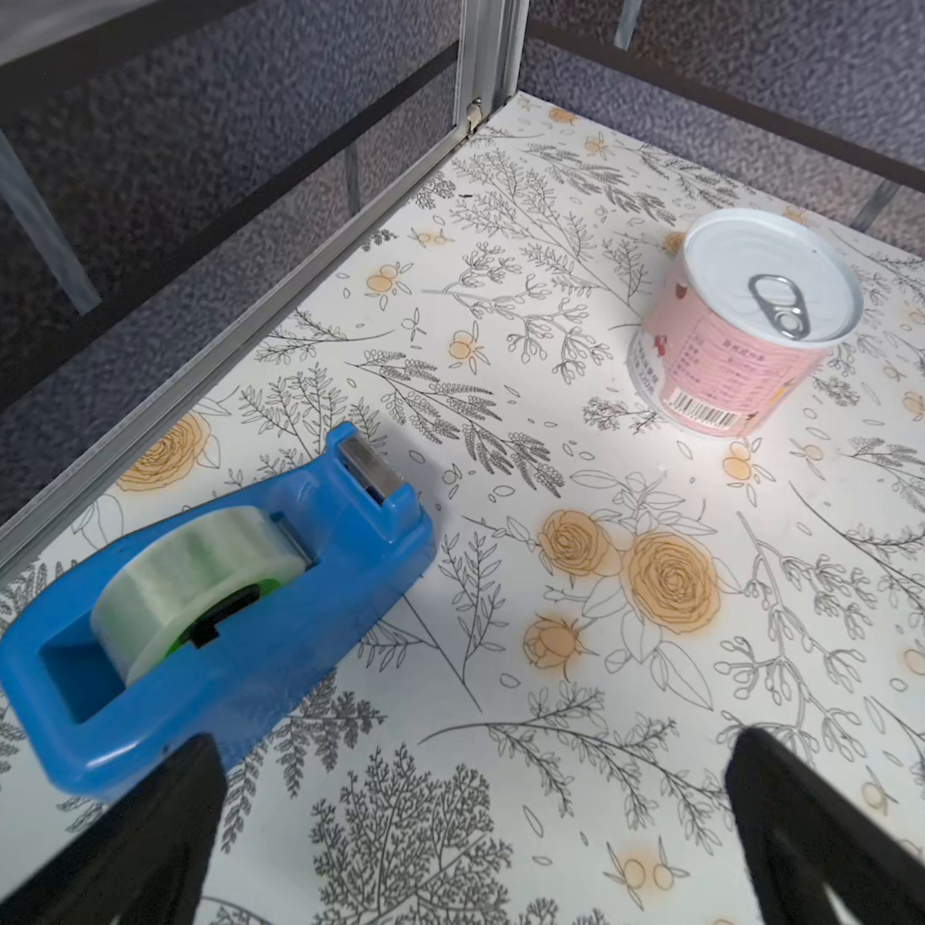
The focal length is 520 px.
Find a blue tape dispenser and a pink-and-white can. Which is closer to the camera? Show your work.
Blue tape dispenser: pixel (193, 627), depth ≈ 13.5 cm
Pink-and-white can: pixel (758, 303), depth ≈ 20.5 cm
Compare the depths: 13.5 < 20.5
Answer: blue tape dispenser
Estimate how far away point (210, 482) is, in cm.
20.6
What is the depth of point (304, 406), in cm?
22.8
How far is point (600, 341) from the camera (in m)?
0.268
